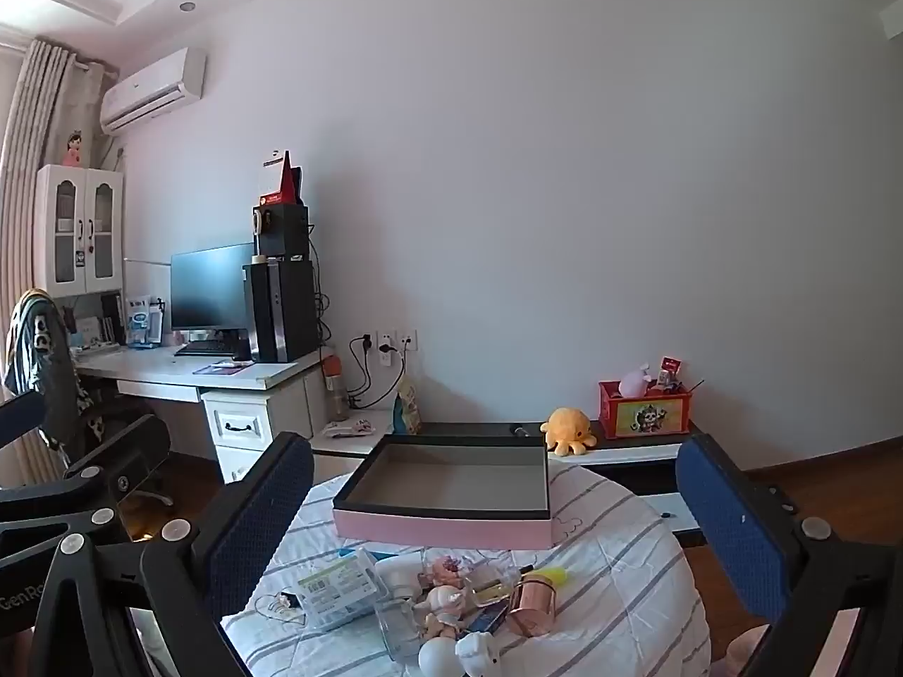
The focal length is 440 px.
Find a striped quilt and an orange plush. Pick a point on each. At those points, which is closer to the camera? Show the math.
Striped quilt: pixel (627, 651), depth ≈ 29.7 cm
Orange plush: pixel (568, 428), depth ≈ 144.2 cm
Depths: 29.7 < 144.2
Answer: striped quilt
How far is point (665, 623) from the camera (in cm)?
32.5
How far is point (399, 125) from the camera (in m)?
1.683
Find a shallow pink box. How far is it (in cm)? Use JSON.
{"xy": [447, 492], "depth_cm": 63.3}
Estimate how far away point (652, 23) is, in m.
1.558
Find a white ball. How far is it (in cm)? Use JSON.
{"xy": [438, 663], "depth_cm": 27.6}
